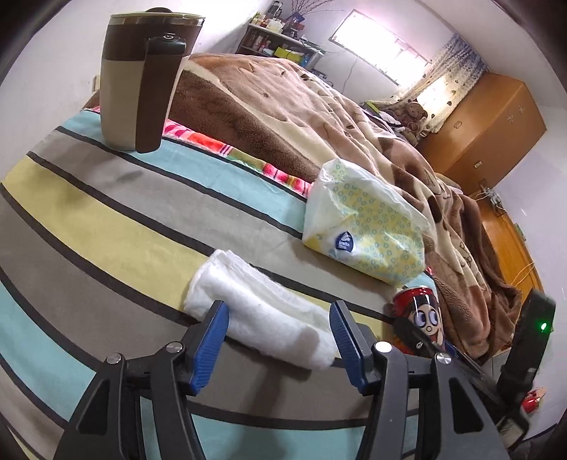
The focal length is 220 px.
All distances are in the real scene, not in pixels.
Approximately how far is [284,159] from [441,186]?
72.7 centimetres

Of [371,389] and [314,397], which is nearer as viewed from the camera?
[371,389]

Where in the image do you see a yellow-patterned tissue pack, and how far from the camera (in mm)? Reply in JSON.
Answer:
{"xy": [365, 226], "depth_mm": 175}

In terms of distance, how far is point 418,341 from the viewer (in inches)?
5.40

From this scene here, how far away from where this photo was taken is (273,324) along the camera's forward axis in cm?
12.0

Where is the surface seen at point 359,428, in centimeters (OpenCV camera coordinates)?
(5.9, 13.7, 11.6)

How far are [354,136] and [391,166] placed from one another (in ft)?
0.569

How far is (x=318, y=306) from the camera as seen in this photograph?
14.6 centimetres

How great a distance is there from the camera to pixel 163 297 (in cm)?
11.2

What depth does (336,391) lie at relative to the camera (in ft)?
0.417

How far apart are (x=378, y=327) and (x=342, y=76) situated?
2.487 m

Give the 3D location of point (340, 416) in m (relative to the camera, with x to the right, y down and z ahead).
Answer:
(0.042, 0.119, 0.117)

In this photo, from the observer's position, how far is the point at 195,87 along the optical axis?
0.900 ft

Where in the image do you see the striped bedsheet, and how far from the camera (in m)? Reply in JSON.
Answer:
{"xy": [106, 219], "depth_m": 0.113}

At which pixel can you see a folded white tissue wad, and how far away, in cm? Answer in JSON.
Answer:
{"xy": [258, 311], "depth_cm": 12.0}

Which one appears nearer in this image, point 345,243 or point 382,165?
point 345,243

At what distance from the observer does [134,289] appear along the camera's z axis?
4.12 inches

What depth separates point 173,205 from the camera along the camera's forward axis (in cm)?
14.5

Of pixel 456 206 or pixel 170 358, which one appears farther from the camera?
pixel 456 206

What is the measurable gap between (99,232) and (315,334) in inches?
6.14
